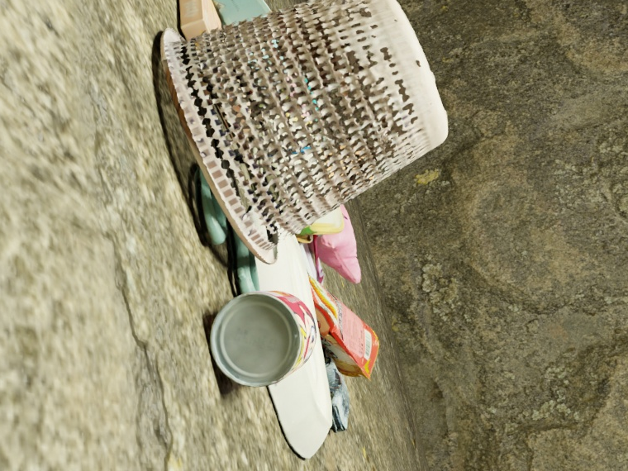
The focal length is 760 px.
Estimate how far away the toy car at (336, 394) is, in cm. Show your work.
Opposite edges: (329, 357), (337, 432)
Actual span across the line of sight: about 9.2 cm
Span in pixels = sqrt((337 - 329)^2 + (432 - 357)^2) = 75 px
Depth = focal length * actual span / span in pixels = 760 * 9.2 / 75 = 93.2 cm
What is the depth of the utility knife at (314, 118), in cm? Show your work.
Opposite edges: (310, 69), (319, 141)
Actual span across the line of sight: about 10.5 cm
Span in pixels = sqrt((319 - 310)^2 + (141 - 69)^2) = 73 px
Depth = focal length * actual span / span in pixels = 760 * 10.5 / 73 = 109.3 cm
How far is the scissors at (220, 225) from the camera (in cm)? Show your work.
Opposite edges: (193, 169), (258, 288)
Actual span across the line of sight: about 12.1 cm
Span in pixels = sqrt((258 - 193)^2 + (288 - 169)^2) = 136 px
Depth = focal length * actual span / span in pixels = 760 * 12.1 / 136 = 67.6 cm
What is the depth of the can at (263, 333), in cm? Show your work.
Opposite edges: (209, 339), (316, 338)
Actual span across the line of sight: about 8.0 cm
Span in pixels = sqrt((316 - 209)^2 + (339 - 338)^2) = 107 px
Depth = focal length * actual span / span in pixels = 760 * 8.0 / 107 = 56.8 cm
